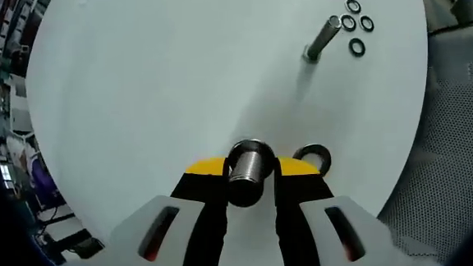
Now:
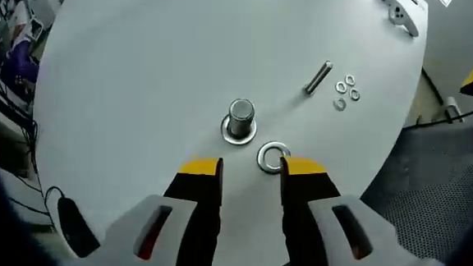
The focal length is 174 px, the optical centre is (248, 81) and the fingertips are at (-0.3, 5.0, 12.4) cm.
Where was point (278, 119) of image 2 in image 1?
[293, 112]
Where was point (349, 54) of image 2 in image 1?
out of view
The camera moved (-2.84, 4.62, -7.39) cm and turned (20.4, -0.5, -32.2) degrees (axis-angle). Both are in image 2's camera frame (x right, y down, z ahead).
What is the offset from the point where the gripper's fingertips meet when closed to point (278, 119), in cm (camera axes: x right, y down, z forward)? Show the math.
Same point in image 1: (293, 112)
Lens distortion: small
With the camera's turn undone = (293, 112) rotated by (-20.4, 0.5, 32.2) degrees = (256, 205)
Shift in y = 205 - 119 = 86 px
Pixels from centre = 205 - 81 = 124 px
Depth = (focal length · move down - pixels from centre · move ahead) / shift = (174 · 4.62 - 124 · (-7.39)) / 86 = (803.88 - (-916.36)) / 86 = 1720.24 / 86 = 20.0 cm
Right of the camera ≈ 3.6 cm
Down from the camera ≈ 4.4 cm
From the fingertips = (right, down, depth) - fingertips = (3.6, 4.4, 20.0) - (-0.3, 5.0, 12.4) = (3.9, -0.6, 7.6) cm
Is that point where the fingertips would close? no
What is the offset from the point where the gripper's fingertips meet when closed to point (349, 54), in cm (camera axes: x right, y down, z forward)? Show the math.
Same point in image 1: out of view, so can't triangulate
Estimated depth ≈ 26.1 cm
Right of the camera ≈ 17.5 cm
Down from the camera ≈ -4.7 cm
From the fingertips = (right, down, depth) - fingertips = (17.5, -4.7, 26.1) - (-0.3, 5.0, 12.4) = (17.8, -9.7, 13.7) cm
Is that point where the fingertips would close? no
